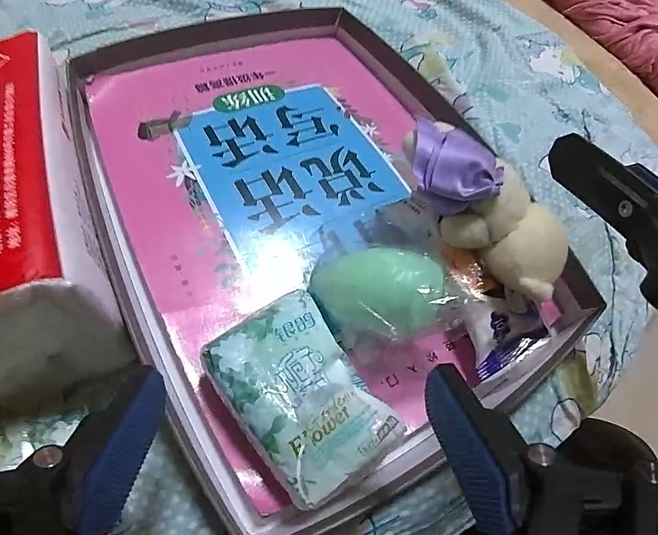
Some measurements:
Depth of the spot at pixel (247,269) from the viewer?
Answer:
20.4 centimetres.
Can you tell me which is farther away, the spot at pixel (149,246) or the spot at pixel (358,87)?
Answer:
The spot at pixel (358,87).
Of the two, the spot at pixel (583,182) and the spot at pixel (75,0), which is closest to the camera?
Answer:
The spot at pixel (583,182).
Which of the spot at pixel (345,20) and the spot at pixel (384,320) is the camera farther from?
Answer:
The spot at pixel (345,20).
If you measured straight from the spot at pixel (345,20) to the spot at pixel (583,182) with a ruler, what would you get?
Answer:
26.0 centimetres.
